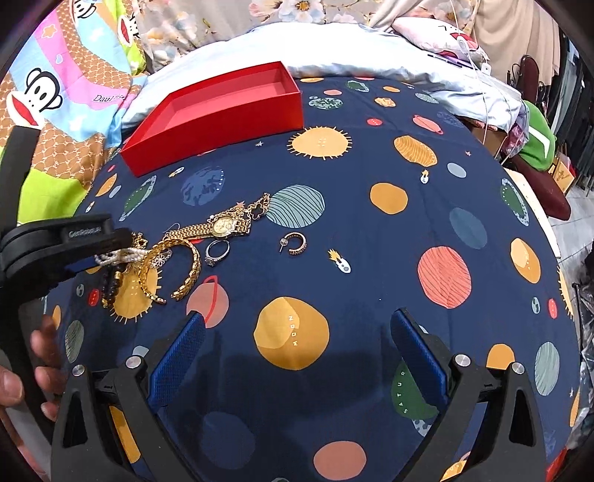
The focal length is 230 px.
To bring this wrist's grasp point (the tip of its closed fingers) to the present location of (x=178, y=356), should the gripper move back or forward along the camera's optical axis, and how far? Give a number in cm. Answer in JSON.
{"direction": "back", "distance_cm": 4.9}

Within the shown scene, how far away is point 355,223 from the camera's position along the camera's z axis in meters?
0.17

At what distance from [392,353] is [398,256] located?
0.07 meters

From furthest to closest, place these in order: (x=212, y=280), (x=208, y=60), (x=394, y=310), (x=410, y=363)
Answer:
1. (x=208, y=60)
2. (x=212, y=280)
3. (x=394, y=310)
4. (x=410, y=363)

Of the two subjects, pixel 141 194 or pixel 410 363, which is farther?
pixel 141 194

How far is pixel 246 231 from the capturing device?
0.577 ft

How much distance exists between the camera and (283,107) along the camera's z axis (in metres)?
0.22

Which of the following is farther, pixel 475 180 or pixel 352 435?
pixel 475 180

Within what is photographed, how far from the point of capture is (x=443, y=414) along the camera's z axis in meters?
0.04

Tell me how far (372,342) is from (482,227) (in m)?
0.15

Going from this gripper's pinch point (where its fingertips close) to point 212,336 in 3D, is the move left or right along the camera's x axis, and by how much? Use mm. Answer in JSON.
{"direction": "left", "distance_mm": 58}

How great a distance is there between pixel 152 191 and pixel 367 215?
0.24 meters

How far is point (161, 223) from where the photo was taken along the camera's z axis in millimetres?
197

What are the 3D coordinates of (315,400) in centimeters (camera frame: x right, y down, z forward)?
(1.0, 8.7, 11.1)

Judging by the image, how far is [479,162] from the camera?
204mm

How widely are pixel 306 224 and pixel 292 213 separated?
0.64 inches

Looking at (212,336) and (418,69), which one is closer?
(212,336)

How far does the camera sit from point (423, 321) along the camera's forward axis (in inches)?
5.00

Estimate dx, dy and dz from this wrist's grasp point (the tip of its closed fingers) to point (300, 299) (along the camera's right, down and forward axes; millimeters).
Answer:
(0, -5, 17)

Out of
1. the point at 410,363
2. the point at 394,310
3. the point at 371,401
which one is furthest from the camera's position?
the point at 394,310

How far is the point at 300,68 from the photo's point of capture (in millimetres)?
355

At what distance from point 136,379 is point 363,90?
0.45m

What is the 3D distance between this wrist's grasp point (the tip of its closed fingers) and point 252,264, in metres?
0.06

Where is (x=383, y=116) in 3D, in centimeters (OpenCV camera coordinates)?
(11.6, -18.3, 26.2)

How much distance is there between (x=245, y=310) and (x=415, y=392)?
12.1cm

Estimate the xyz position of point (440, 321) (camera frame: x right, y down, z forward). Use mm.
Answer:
(93, 47, 125)

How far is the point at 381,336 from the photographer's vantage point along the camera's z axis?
127mm
